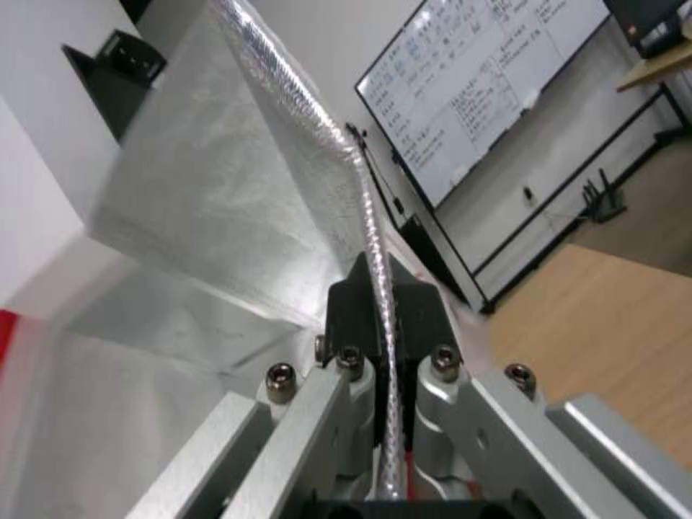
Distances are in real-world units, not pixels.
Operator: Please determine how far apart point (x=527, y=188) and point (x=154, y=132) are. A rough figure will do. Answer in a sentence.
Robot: The segment joining point (x=527, y=188) and point (x=154, y=132) has a length of 283 cm.
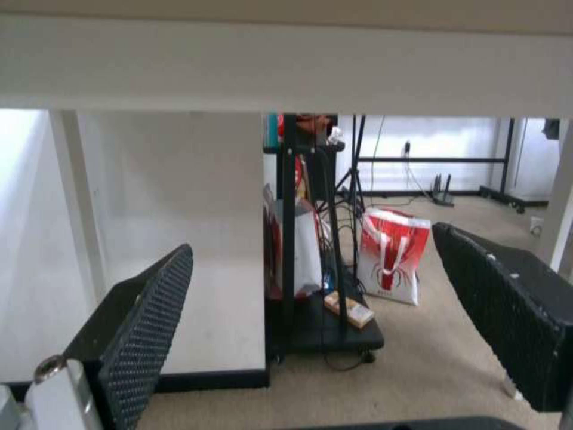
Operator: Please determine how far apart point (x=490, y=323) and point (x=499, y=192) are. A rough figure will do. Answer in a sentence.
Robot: The segment joining point (x=490, y=323) and point (x=499, y=192) has a length of 338 cm.
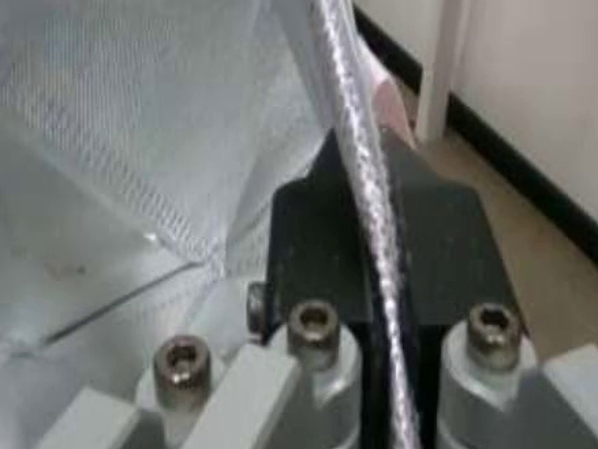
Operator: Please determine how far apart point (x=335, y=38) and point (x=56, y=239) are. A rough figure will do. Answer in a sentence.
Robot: The segment joining point (x=335, y=38) and point (x=56, y=239) has a length of 14 cm.
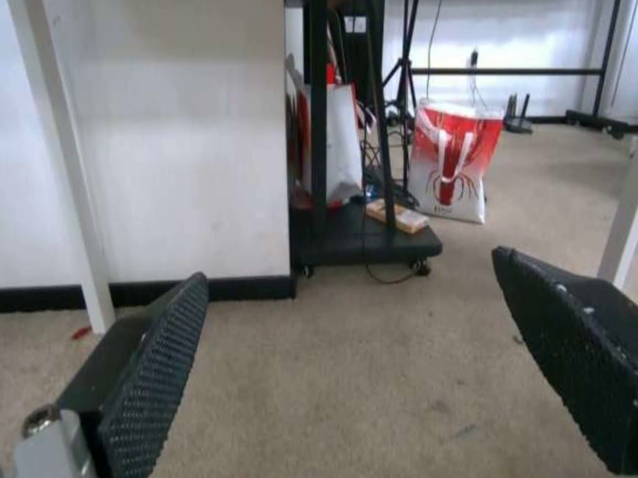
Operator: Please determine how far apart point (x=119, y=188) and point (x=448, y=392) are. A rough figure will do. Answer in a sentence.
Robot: The segment joining point (x=119, y=188) and point (x=448, y=392) has a length of 75 cm.
